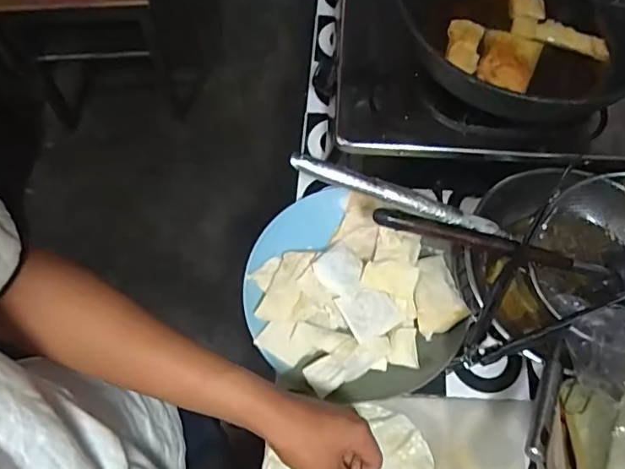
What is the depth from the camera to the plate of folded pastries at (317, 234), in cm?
60.8
